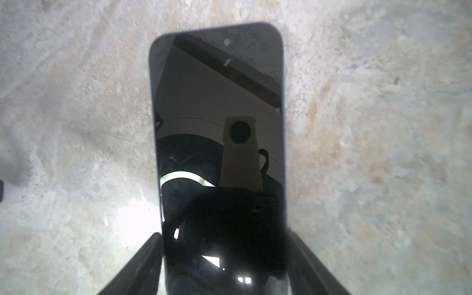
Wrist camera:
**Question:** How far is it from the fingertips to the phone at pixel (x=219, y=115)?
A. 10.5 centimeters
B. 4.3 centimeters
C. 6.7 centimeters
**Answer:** C.

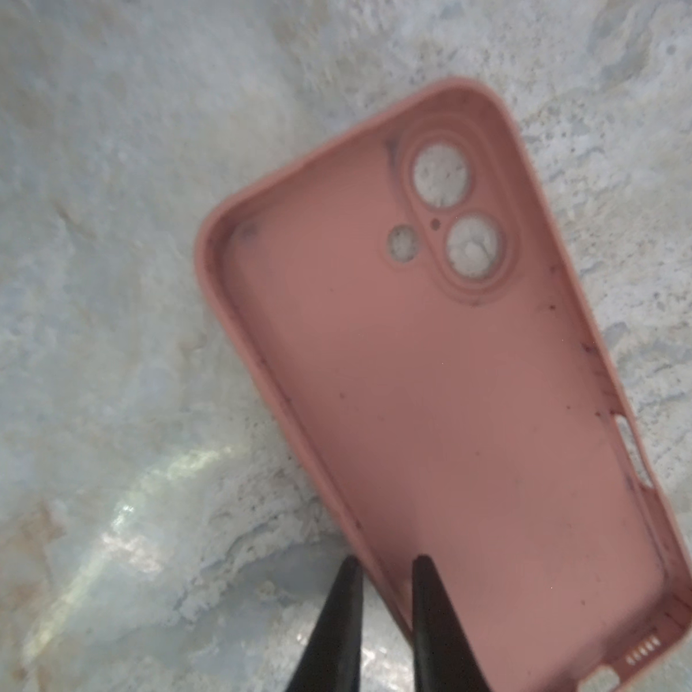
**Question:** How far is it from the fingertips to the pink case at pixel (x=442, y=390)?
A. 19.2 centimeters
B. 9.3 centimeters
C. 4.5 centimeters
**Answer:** C.

